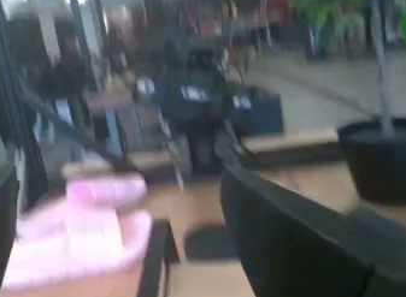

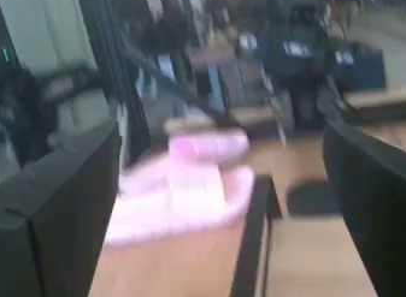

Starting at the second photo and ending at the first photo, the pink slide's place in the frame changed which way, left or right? left
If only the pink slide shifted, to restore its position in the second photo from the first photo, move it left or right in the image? right
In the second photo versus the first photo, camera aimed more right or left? left
